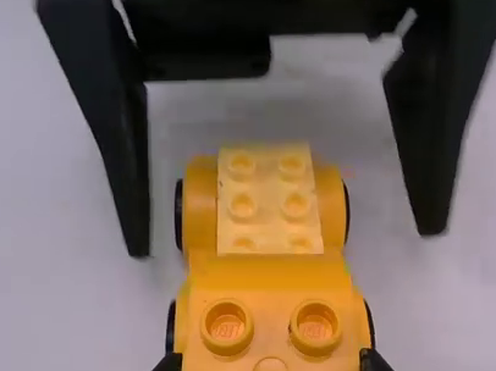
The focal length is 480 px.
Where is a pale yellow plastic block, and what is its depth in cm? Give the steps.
Location: (266, 200)
Edges: (218, 199), (317, 199)
Span in pixels = 317 − 218 = 99 px
Physical span ≈ 3.1 cm
Depth = focal length × physical span / span in pixels = 480 × 3.1 / 99 = 15.0 cm
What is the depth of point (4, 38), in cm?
24.9
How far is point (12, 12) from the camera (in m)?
0.263
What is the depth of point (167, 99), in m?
0.231
